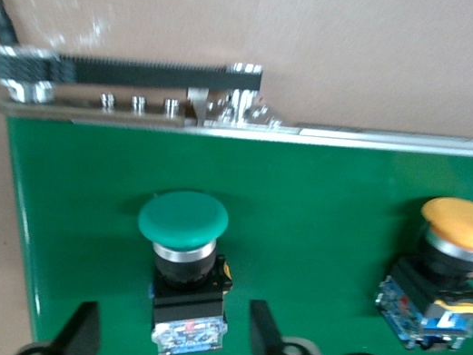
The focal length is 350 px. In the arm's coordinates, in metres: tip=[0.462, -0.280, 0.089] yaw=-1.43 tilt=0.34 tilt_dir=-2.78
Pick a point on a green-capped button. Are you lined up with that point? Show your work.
Green-capped button: at (184, 265)
Going straight down, the gripper lands at: (174, 313)
Gap right in the picture ≈ 0.006 m
Gap up in the picture ≈ 0.024 m
Picture right, in the arm's axes = (cos(yaw), sin(yaw)) = (cos(-1.43), sin(-1.43)) = (0.140, -0.990)
Picture up, in the arm's axes = (-sin(yaw), cos(yaw)) = (0.990, 0.140)
Move = gap right × picture right + gap up × picture up = 0.006 × (0.140, -0.990) + 0.024 × (0.990, 0.140) = (0.025, -0.003) m
New position = tip + move = (0.462, -0.280) + (0.025, -0.003) = (0.487, -0.283) m
Length of the move = √(0.025² + (-0.003)²) = 0.025 m
Lined up (within 0.02 m)? 0.025 ≥ 0.02, so no
